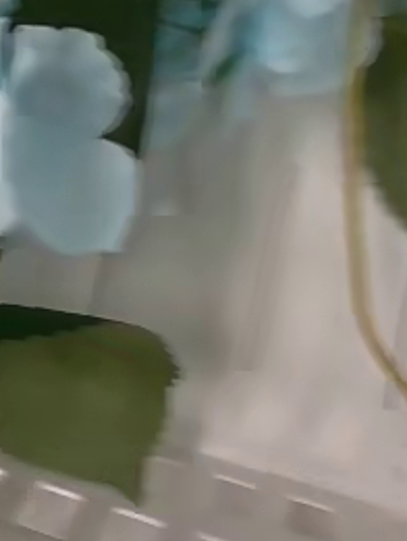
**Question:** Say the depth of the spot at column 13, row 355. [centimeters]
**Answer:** 27.0 cm

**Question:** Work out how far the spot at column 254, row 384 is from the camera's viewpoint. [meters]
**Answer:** 0.305 m

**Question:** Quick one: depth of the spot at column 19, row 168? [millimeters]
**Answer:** 174 mm

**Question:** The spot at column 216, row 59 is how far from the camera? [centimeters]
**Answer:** 24.1 cm

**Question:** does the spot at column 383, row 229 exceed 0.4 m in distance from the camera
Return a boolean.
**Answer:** False

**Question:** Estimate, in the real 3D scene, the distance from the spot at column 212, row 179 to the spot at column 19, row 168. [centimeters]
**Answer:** 13.0 cm

